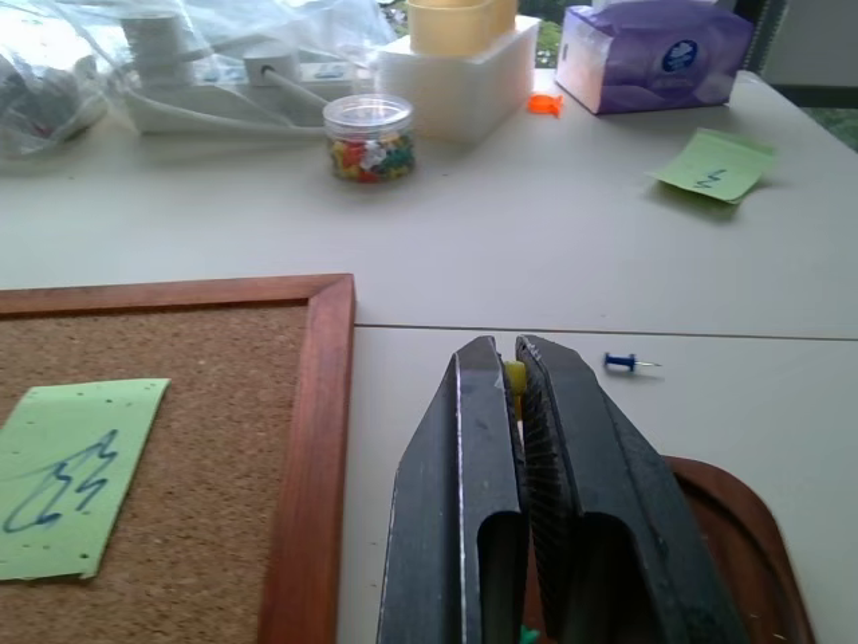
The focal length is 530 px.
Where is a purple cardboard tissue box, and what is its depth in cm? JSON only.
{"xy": [653, 54], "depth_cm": 41.8}
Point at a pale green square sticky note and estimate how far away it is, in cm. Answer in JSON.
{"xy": [75, 471], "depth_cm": 17.4}
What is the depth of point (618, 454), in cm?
6.4
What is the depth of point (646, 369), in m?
0.217
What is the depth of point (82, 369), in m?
0.210
